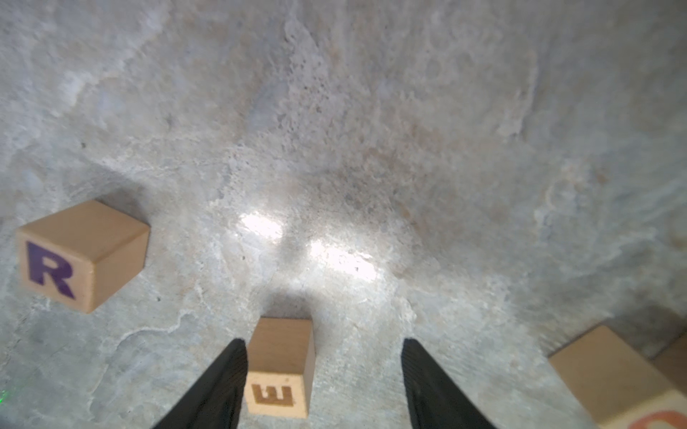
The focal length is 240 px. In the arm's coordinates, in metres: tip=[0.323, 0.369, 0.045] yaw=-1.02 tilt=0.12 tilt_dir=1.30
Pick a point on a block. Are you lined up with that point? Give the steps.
Block: pixel (82, 247)
Where the gripper would land: (335, 298)
Offset right in the image ≈ -0.097 m
Offset up in the image ≈ 0.036 m
Image right, in the arm's axes = (cos(yaw), sin(yaw)) = (cos(-1.02), sin(-1.02)) = (0.523, -0.852)
Image up, in the arm's axes = (-sin(yaw), cos(yaw)) = (0.852, 0.523)
Move = offset right · image right + offset up · image up = -0.097 · (0.523, -0.852) + 0.036 · (0.852, 0.523) = (-0.020, 0.101) m
Target = tip + move = (0.323, 0.369) + (-0.020, 0.101) = (0.303, 0.470) m
Length of the move = √((-0.020)² + 0.101²) = 0.103 m
Lined up (within 0.02 m)? 0.103 ≥ 0.02, so no
